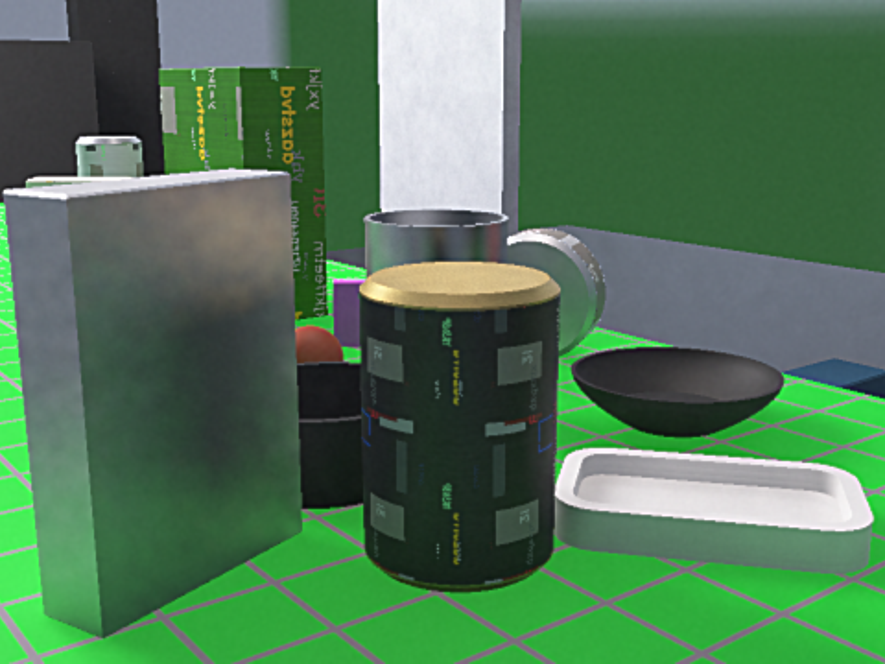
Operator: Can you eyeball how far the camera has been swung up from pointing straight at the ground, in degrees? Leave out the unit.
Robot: 77
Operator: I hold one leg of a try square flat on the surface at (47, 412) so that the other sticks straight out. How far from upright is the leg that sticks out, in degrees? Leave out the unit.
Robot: 90
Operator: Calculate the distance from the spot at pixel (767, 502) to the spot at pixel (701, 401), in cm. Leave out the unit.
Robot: 15
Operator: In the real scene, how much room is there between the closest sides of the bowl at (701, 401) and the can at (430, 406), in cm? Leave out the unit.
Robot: 11
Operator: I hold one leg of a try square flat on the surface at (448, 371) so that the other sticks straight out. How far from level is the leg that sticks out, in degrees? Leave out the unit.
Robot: 0
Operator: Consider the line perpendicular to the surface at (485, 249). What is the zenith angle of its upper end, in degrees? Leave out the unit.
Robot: 90
